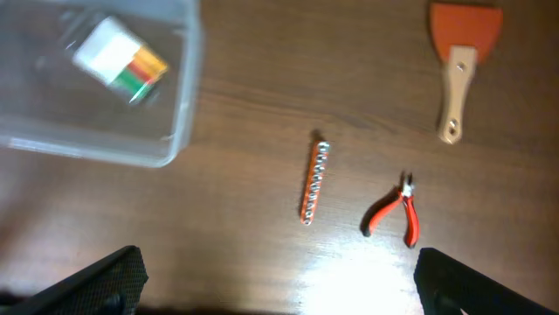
In this picture, how far from the camera is the spot at pixel <436, 292>?
[1] 0.083 m
[2] 0.046 m
[1]
From where this photo was taken, how far away is the spot at pixel <509, 36>?
[1] 0.704 m
[2] 0.400 m
[2]
distance from camera to the spot at pixel <316, 122>?
[1] 0.784 m
[2] 0.204 m
[3] 1.539 m
[4] 0.400 m
[4]
